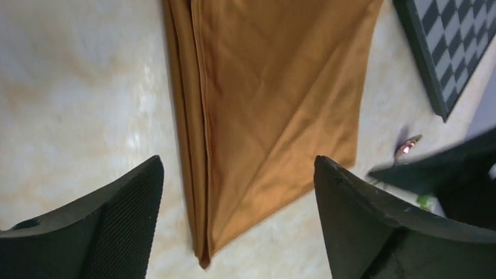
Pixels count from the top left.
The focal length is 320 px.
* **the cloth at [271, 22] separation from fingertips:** 15 centimetres
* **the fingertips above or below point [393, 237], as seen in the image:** above
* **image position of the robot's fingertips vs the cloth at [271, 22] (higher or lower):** lower
